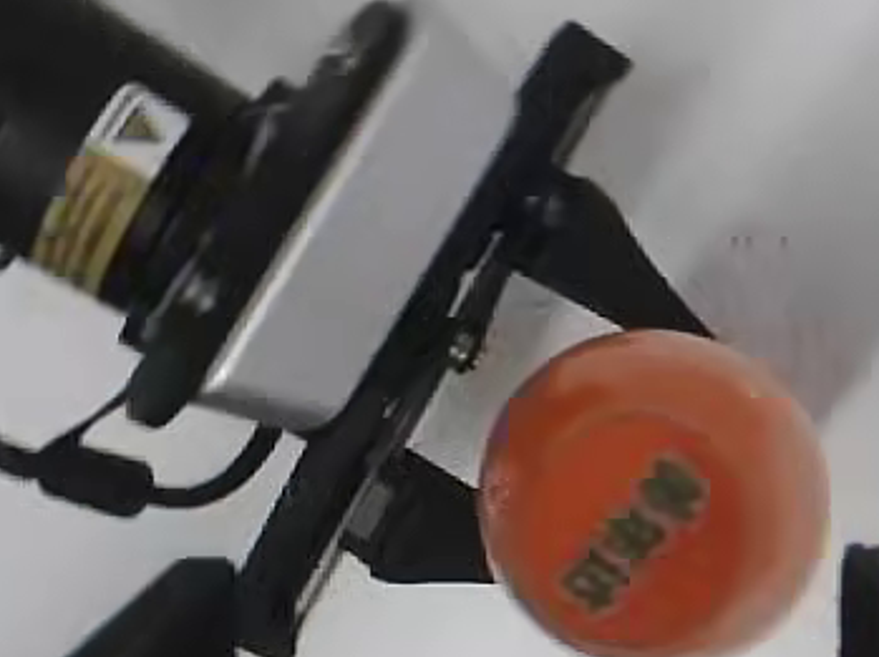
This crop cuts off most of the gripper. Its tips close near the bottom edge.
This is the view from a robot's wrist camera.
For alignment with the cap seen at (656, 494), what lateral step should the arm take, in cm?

Right: 1.5 cm

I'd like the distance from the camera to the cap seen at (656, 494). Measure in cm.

15.3 cm

